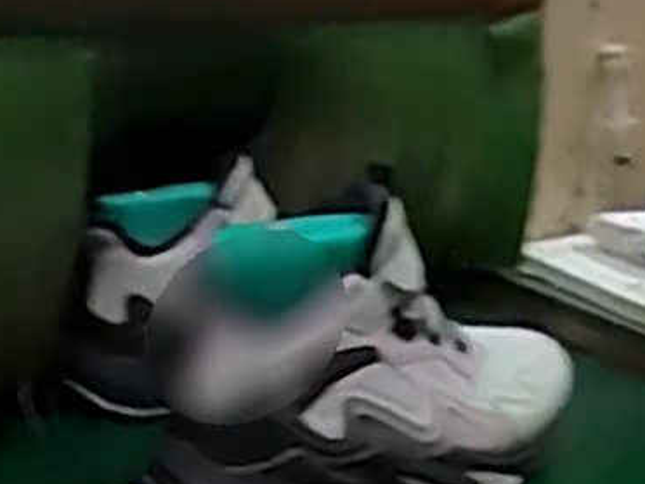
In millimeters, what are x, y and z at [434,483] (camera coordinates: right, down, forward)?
(61, 132, 707)

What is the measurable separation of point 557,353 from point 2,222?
0.341m

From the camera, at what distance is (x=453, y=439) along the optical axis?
70.9 centimetres

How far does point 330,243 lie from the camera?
689 mm

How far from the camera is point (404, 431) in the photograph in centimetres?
68.9

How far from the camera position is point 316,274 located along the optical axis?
2.284 ft

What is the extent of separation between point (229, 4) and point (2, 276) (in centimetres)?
19.1

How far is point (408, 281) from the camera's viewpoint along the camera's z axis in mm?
693

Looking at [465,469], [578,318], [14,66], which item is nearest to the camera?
[14,66]

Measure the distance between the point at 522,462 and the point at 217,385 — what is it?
18.0cm

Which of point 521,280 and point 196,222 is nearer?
point 196,222

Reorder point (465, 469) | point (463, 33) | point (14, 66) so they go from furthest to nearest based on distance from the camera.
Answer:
point (463, 33)
point (465, 469)
point (14, 66)

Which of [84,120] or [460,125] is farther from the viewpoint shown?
[460,125]

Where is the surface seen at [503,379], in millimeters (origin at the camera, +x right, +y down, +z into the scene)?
(105, 79, 746)

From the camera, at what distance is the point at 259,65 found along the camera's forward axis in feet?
2.416

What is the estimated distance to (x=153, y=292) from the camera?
752 millimetres

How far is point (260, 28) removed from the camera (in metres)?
0.721

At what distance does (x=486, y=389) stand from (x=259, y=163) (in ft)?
0.643

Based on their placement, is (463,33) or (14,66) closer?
(14,66)

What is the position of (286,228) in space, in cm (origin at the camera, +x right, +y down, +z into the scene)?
(-1.9, -0.8, 69.8)

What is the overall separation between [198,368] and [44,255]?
0.343ft

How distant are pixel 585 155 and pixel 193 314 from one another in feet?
1.389

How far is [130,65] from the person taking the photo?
0.669 m
